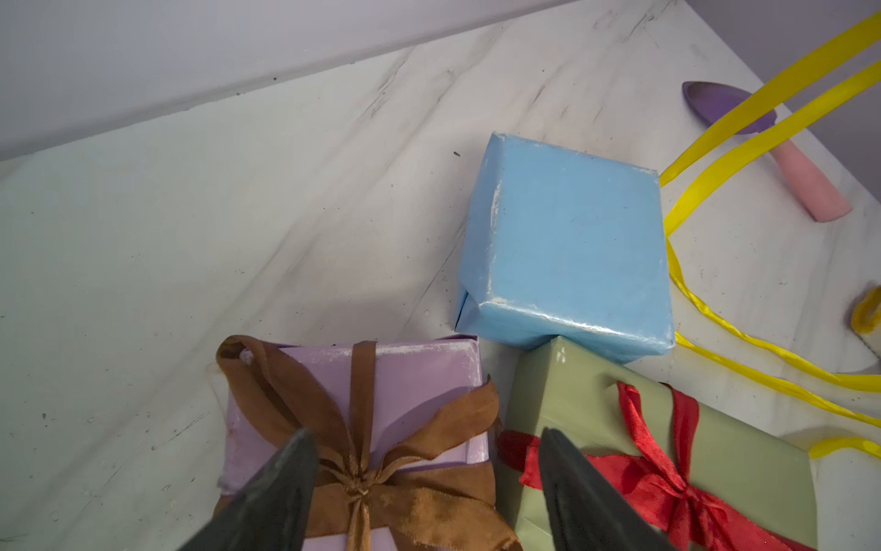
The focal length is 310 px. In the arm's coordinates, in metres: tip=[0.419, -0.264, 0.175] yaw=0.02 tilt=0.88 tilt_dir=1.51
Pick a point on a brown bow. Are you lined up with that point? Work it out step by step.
Brown bow: at (432, 506)
Spot straight below the gripper: (421, 434)
Gap right in the image ≈ 0.005 m
Gap up in the image ≈ -0.029 m
Image right, in the arm's axes = (cos(yaw), sin(yaw)) = (cos(0.02), sin(0.02)) = (1.000, 0.020)
Image up, in the arm's axes = (-sin(yaw), cos(yaw)) = (-0.020, 1.000)
Move = gap right · image right + gap up · image up = 0.005 · (1.000, 0.020) + (-0.029) · (-0.020, 1.000) = (0.006, -0.029) m
Goal = tip + move = (0.419, -0.264) + (0.006, -0.029) = (0.425, -0.293) m
Length of the move = √(0.006² + (-0.029)²) = 0.030 m
Lined up (within 0.02 m)? 0.030 ≥ 0.02, so no
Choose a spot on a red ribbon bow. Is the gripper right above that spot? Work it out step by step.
Red ribbon bow: at (674, 506)
Spot straight below the gripper: (421, 434)
Gap right in the image ≈ 0.144 m
Gap up in the image ≈ -0.037 m
Image right, in the arm's axes = (cos(yaw), sin(yaw)) = (cos(0.02), sin(0.02)) = (1.000, 0.020)
Image up, in the arm's axes = (-sin(yaw), cos(yaw)) = (-0.020, 1.000)
Move = gap right · image right + gap up · image up = 0.144 · (1.000, 0.020) + (-0.037) · (-0.020, 1.000) = (0.145, -0.034) m
Goal = tip + move = (0.419, -0.264) + (0.145, -0.034) = (0.564, -0.298) m
Length of the move = √(0.145² + (-0.034)²) = 0.149 m
Lined up (within 0.02 m)? 0.149 ≥ 0.02, so no
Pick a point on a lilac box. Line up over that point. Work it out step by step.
Lilac box: at (429, 372)
Spot straight below the gripper: (421, 434)
Gap right in the image ≈ 0.005 m
Gap up in the image ≈ 0.029 m
Image right, in the arm's axes = (cos(yaw), sin(yaw)) = (cos(0.02), sin(0.02)) = (1.000, 0.020)
Image up, in the arm's axes = (-sin(yaw), cos(yaw)) = (-0.020, 1.000)
Move = gap right · image right + gap up · image up = 0.005 · (1.000, 0.020) + 0.029 · (-0.020, 1.000) = (0.004, 0.029) m
Goal = tip + move = (0.419, -0.264) + (0.004, 0.029) = (0.423, -0.235) m
Length of the move = √(0.004² + 0.029²) = 0.029 m
Lined up before the move (within 0.02 m)? 0.029 ≥ 0.02, so no
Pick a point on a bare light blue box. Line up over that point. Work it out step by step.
Bare light blue box: at (564, 253)
Spot straight below the gripper: (421, 434)
Gap right in the image ≈ 0.095 m
Gap up in the image ≈ 0.100 m
Image right, in the arm's axes = (cos(yaw), sin(yaw)) = (cos(0.02), sin(0.02)) = (1.000, 0.020)
Image up, in the arm's axes = (-sin(yaw), cos(yaw)) = (-0.020, 1.000)
Move = gap right · image right + gap up · image up = 0.095 · (1.000, 0.020) + 0.100 · (-0.020, 1.000) = (0.093, 0.102) m
Goal = tip + move = (0.419, -0.264) + (0.093, 0.102) = (0.512, -0.162) m
Length of the move = √(0.093² + 0.102²) = 0.138 m
Lined up before the move (within 0.02 m)? 0.138 ≥ 0.02, so no
